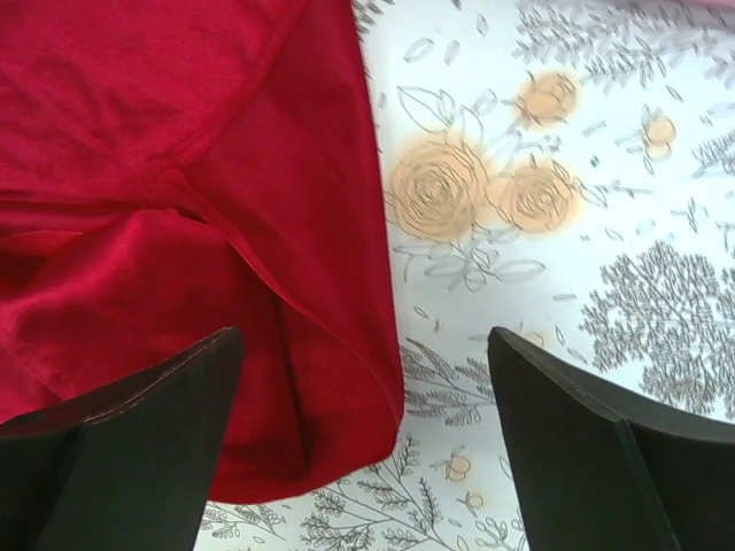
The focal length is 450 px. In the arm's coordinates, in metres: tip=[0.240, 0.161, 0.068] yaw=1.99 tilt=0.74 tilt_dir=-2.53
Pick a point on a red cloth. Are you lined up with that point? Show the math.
Red cloth: at (190, 184)
Going straight down, the gripper lands at: (385, 306)
Error right in the image ≈ -0.092 m
Error up in the image ≈ 0.055 m
Image right, in the arm's axes = (cos(yaw), sin(yaw)) = (cos(1.99), sin(1.99)) = (-0.407, 0.913)
Image up, in the arm's axes = (-sin(yaw), cos(yaw)) = (-0.913, -0.407)
Move = error right × image right + error up × image up = -0.092 × (-0.407, 0.913) + 0.055 × (-0.913, -0.407) = (-0.013, -0.106) m
Goal = tip + move = (0.240, 0.161) + (-0.013, -0.106) = (0.227, 0.055) m
Length of the move = √((-0.013)² + (-0.106)²) = 0.107 m
Lined up (within 0.02 m)? 0.107 ≥ 0.02, so no
